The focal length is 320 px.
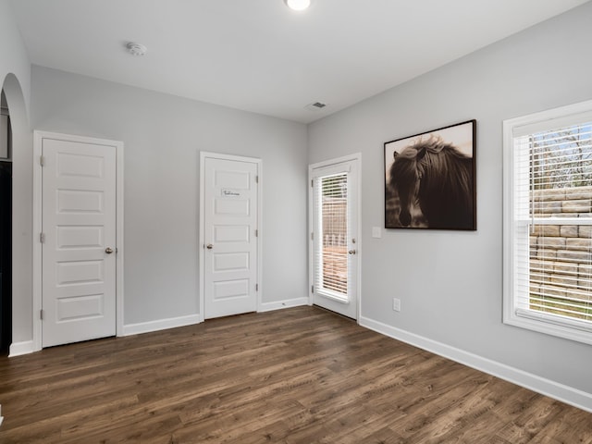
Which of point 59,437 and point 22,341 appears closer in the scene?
point 59,437

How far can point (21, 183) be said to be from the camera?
10.2 feet

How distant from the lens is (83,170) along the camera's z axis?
341cm

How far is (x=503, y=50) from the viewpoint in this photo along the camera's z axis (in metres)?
2.68

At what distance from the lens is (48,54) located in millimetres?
3004

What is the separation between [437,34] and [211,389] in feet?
11.1

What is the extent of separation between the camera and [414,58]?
303 cm

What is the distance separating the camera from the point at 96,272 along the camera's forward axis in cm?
349

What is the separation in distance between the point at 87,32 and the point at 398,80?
117 inches

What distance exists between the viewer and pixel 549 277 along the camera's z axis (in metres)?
2.45

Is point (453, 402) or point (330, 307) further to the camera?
point (330, 307)

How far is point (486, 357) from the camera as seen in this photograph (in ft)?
9.11

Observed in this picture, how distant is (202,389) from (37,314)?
203cm

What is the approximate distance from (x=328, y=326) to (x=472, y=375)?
1670 millimetres

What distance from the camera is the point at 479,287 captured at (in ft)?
9.29

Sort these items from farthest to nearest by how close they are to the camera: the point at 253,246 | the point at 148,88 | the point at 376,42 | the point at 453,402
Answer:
the point at 253,246 > the point at 148,88 > the point at 376,42 > the point at 453,402

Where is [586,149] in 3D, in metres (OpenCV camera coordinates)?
(2.06, -0.51, 2.26)

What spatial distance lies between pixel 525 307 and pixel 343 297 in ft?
7.11

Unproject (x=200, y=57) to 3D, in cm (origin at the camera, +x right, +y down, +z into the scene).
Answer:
(-91, -156, 304)

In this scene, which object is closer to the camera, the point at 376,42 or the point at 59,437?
the point at 59,437

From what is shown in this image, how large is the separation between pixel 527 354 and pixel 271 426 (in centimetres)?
206

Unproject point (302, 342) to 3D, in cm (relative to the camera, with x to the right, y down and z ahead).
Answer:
(7, 130, 343)

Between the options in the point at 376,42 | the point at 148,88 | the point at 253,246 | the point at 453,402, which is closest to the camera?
the point at 453,402
